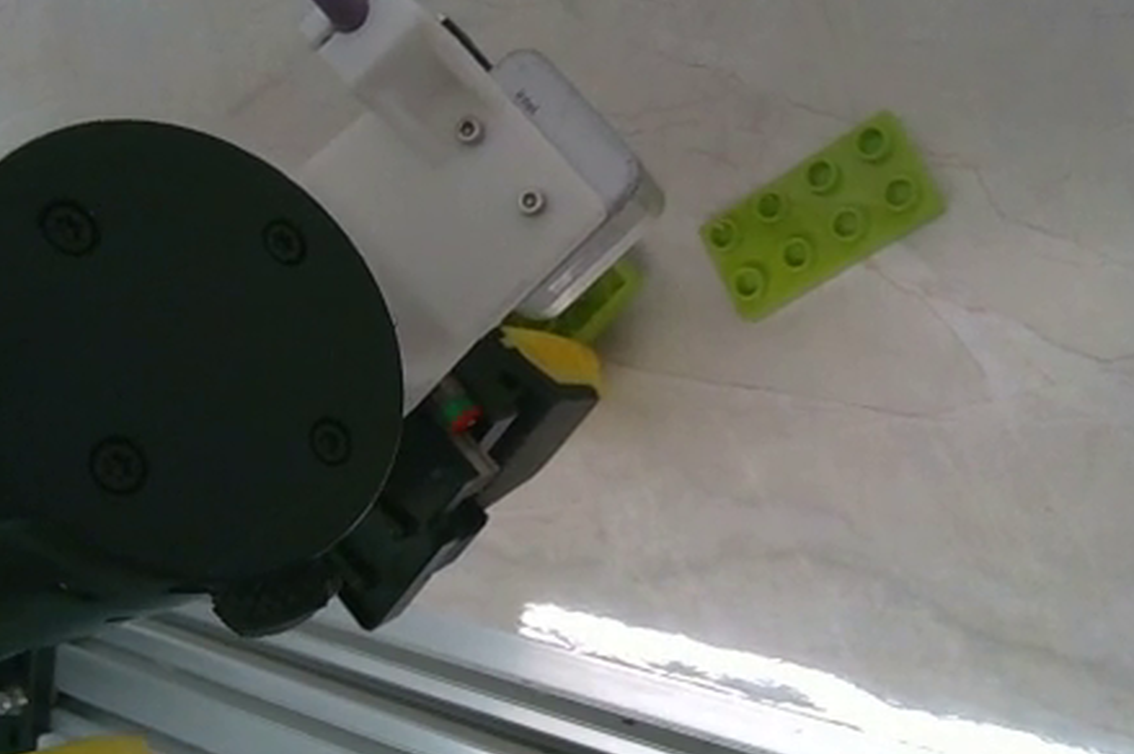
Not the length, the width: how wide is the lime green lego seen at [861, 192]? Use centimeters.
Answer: 3.2cm
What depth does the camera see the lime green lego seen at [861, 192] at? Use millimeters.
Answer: 276mm
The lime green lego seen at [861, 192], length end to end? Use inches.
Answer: 2.5in
